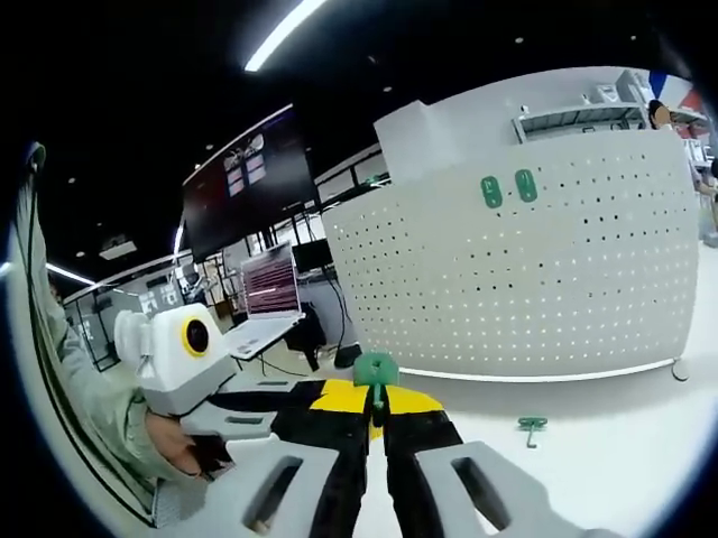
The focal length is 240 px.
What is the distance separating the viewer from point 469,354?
0.377 meters

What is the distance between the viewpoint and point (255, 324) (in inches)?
30.23

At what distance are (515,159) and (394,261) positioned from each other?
0.263 metres

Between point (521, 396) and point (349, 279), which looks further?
point (349, 279)

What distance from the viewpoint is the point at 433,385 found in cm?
41.0

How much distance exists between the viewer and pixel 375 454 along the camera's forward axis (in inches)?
10.93

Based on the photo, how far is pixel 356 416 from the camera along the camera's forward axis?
0.083 m

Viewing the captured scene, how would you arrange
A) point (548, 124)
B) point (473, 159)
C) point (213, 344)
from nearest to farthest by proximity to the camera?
point (213, 344)
point (473, 159)
point (548, 124)

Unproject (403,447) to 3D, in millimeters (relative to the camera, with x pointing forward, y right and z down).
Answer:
(63, 10, 56)

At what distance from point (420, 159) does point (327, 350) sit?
8.206 ft

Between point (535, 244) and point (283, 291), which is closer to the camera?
point (535, 244)

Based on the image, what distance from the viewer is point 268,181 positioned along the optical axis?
0.615 meters

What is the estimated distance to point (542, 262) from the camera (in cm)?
26.7

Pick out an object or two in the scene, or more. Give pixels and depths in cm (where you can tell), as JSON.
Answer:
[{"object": "hook", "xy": [376, 371], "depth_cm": 11.9}, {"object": "pegboard", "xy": [583, 280]}]

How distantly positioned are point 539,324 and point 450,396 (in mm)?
194

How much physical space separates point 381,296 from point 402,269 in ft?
0.252

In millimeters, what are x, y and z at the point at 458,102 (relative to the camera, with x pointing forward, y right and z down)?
(2193, 1040, -2114)

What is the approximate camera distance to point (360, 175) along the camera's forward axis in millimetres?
4036
